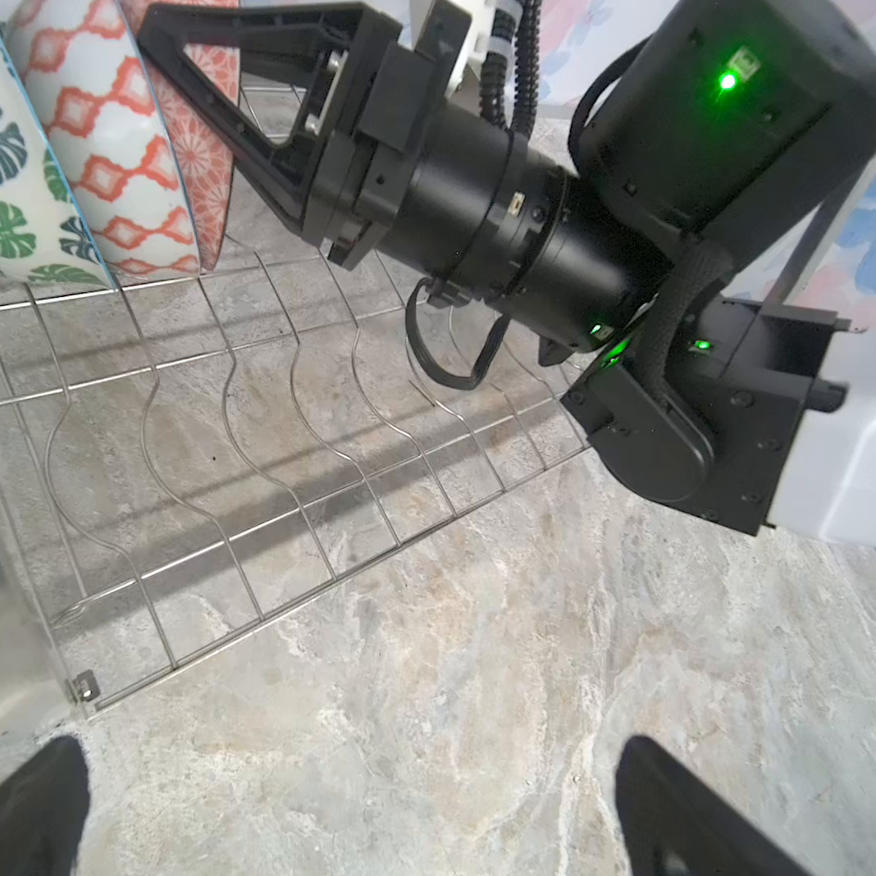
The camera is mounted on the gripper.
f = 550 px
From the camera's view, is my hand to the left of the coral bowl at (197, 139)? Reply YES or NO.
=> NO
Which horizontal side of the robot's hand does the red lattice bowl at (104, 139) occupy in the photo?
=> left
In the direction the gripper is pointing, would moving 110mm leave the fingertips short of the red lattice bowl at (104, 139)? Reply YES or NO.
=> YES
